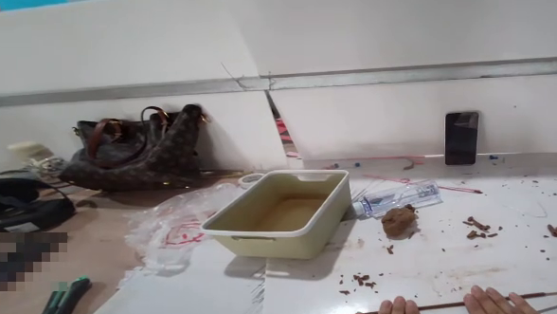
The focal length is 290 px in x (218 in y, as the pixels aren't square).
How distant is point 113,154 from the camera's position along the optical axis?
96.5 cm

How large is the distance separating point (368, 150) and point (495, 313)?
2.138 ft

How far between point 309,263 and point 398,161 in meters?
0.485

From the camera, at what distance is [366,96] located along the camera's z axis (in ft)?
2.317

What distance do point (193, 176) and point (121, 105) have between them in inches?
12.90

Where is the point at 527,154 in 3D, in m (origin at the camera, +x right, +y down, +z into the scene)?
(0.640, -0.036, 0.644)

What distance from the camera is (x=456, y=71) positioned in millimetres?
581

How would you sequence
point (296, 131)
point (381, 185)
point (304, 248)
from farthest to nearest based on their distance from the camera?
point (296, 131)
point (381, 185)
point (304, 248)

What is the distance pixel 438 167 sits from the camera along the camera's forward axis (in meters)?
0.699

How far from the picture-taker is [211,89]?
85.3cm

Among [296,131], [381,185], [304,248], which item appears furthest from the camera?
[296,131]

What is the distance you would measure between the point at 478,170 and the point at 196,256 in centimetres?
67.1

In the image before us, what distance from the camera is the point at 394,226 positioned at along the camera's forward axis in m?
0.452

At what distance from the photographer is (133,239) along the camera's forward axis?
0.639 metres

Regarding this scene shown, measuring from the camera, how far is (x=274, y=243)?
0.456m

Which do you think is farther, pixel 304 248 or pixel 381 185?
pixel 381 185

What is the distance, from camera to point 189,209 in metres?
0.646

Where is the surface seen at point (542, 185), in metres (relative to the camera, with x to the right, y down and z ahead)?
(0.553, 0.058, 0.496)

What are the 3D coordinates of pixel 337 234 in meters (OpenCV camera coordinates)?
(0.099, 0.183, 0.518)

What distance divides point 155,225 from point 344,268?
371 mm

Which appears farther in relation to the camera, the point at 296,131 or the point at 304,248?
the point at 296,131

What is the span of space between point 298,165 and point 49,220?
637 millimetres
